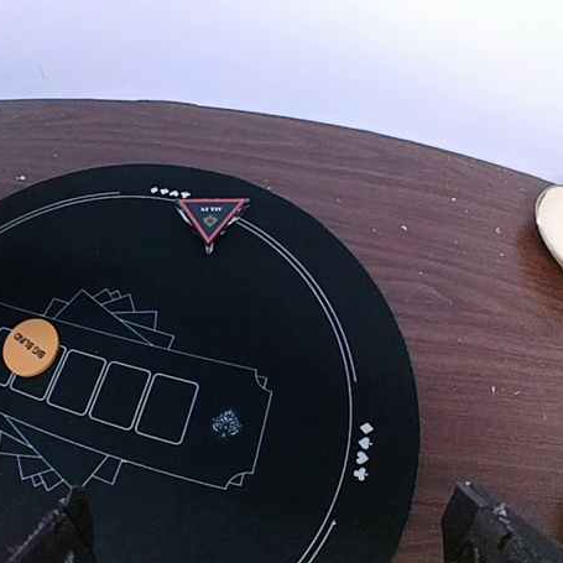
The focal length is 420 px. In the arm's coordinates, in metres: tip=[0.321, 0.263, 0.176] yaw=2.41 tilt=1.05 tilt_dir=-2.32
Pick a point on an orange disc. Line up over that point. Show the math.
Orange disc: pixel (30, 352)
Going straight down, the gripper lands at: (264, 545)
Offset right in the image ≈ -0.178 m
Offset up in the image ≈ 0.124 m
Image right, in the arm's axes = (cos(yaw), sin(yaw)) = (cos(2.41), sin(2.41)) = (-0.744, 0.668)
Image up, in the arm's axes = (-sin(yaw), cos(yaw)) = (-0.668, -0.744)
Move = offset right × image right + offset up × image up = -0.178 × (-0.744, 0.668) + 0.124 × (-0.668, -0.744) = (0.050, -0.211) m
New position = tip + move = (0.321, 0.263) + (0.050, -0.211) = (0.371, 0.052) m
Distance to move = √(0.050² + (-0.211)²) = 0.217 m
Lined up to begin with (within 0.02 m)? 0.217 ≥ 0.02, so no
